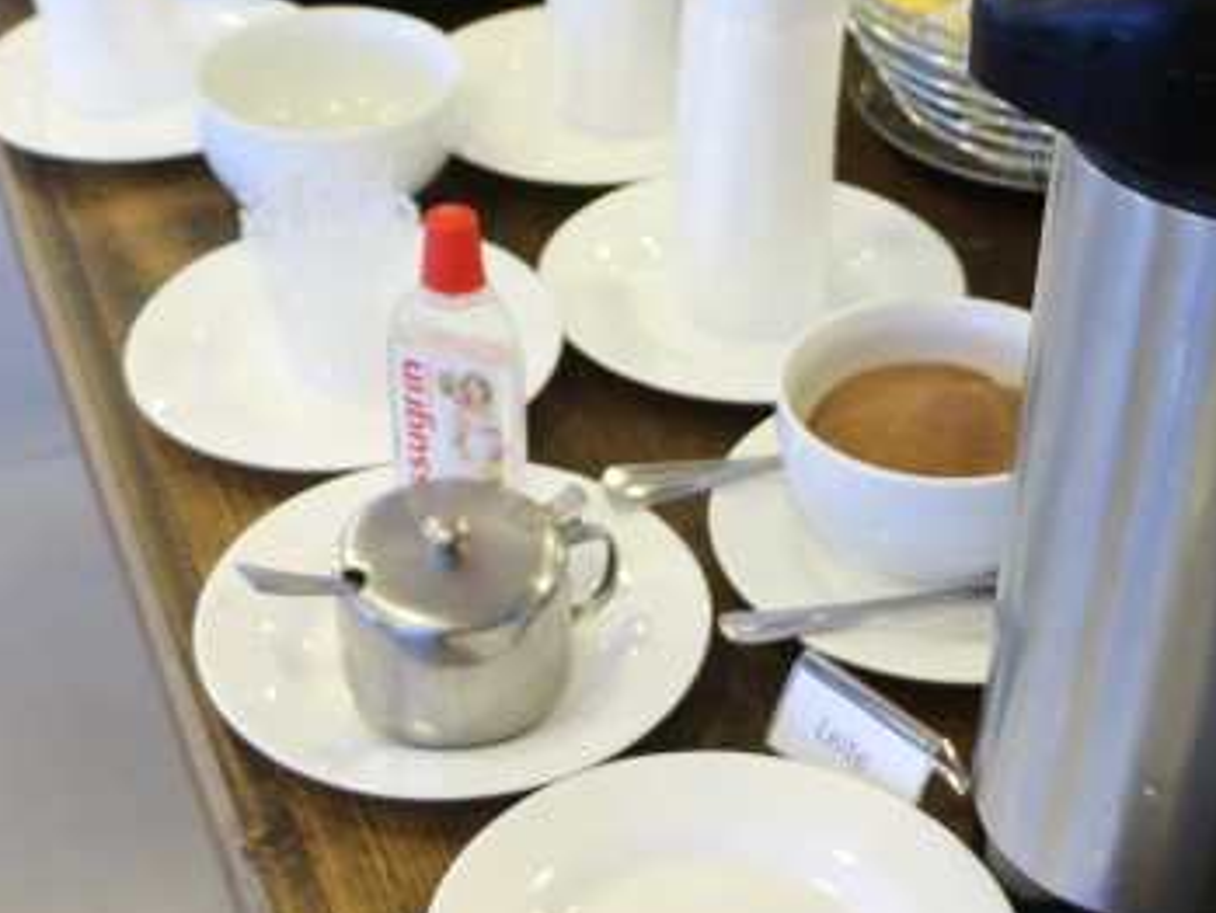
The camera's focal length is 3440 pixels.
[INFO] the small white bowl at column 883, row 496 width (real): 101 mm
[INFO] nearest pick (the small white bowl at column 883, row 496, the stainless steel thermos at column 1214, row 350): the stainless steel thermos
